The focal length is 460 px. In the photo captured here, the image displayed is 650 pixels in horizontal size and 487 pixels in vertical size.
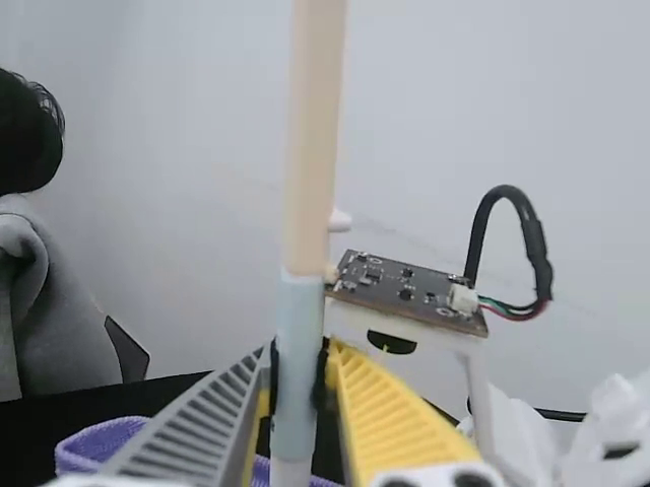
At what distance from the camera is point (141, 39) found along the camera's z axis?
120.7 centimetres

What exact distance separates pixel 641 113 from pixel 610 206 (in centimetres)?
12.9

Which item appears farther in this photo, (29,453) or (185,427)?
(29,453)

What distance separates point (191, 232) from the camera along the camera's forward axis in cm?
113.1

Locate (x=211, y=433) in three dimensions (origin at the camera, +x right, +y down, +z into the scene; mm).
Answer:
(-22, 42, 100)

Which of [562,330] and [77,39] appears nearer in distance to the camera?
[562,330]

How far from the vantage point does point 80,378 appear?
55.0cm

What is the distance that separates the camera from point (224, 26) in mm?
1041

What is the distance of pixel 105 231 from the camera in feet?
4.414

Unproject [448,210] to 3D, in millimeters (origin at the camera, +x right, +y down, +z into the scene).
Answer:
(214, -47, 740)

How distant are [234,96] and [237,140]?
0.098 metres

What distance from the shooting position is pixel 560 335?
2.206 feet

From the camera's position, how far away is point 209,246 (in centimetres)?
109.3

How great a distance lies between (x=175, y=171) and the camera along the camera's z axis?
3.793ft

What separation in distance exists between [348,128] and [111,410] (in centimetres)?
60.4

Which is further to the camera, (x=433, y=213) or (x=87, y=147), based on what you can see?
(x=87, y=147)

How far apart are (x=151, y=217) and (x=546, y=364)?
97.1 cm
